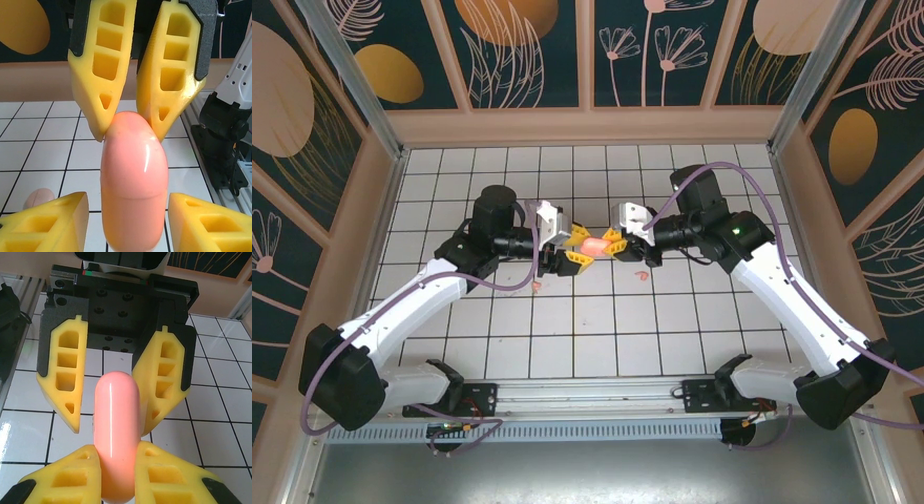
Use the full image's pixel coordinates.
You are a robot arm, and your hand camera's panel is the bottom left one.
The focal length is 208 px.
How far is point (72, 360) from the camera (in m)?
0.118
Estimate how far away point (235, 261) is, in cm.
65.2
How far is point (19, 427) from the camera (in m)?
0.390
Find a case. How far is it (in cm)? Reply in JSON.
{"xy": [113, 410], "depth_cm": 8.8}
